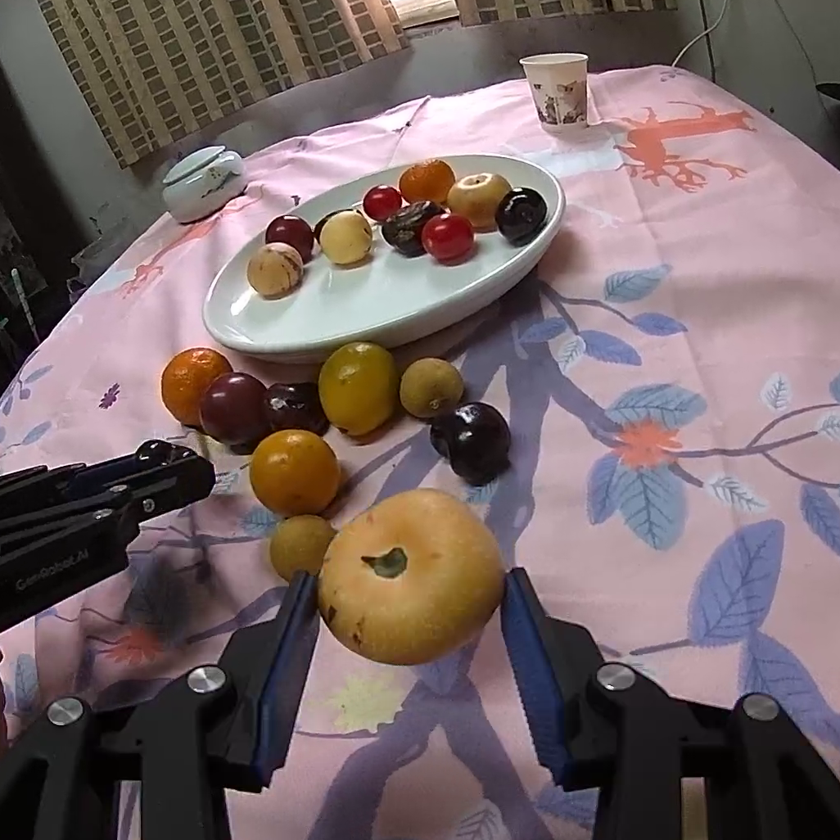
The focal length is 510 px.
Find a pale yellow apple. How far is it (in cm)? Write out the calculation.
Position in the image: (413, 576)
Edges: (329, 628), (490, 532)
Size in pixels = √((490 - 329)² + (628 - 532)²) = 187 px
Real size ≈ 4.4 cm
Distance = focal length · real size / size in pixels = 510 · 4.4 / 187 = 12.0 cm
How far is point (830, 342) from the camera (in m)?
0.17
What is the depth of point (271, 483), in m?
0.20
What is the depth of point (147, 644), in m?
0.19
